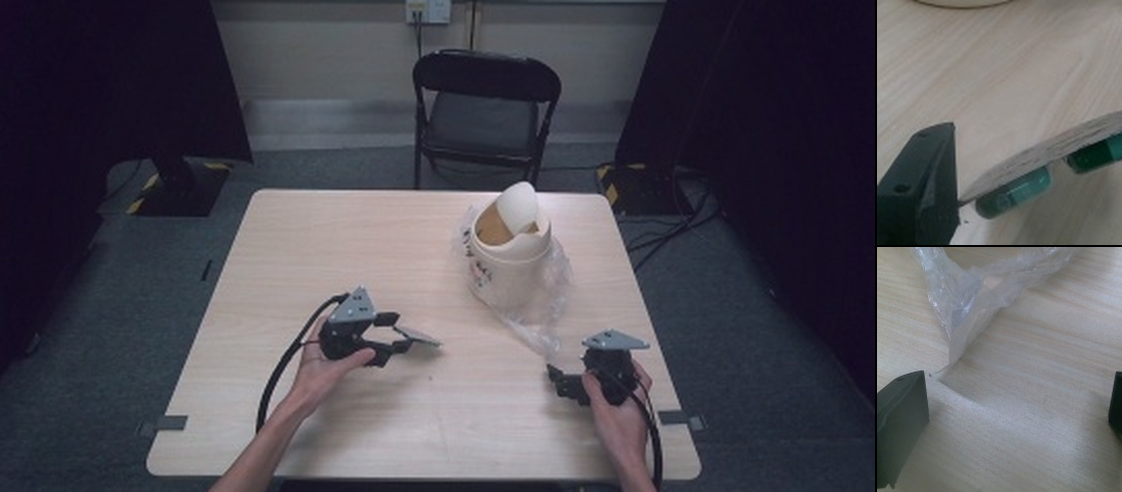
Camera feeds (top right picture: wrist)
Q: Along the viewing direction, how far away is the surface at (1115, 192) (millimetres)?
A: 173 mm
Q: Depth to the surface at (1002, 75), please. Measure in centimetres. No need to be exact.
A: 22 cm
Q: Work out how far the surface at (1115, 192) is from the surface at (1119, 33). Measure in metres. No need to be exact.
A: 0.12 m
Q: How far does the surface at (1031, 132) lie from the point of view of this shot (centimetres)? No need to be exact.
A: 20 cm
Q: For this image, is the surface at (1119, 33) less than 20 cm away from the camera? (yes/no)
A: no
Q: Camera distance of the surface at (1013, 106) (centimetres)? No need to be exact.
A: 21 cm
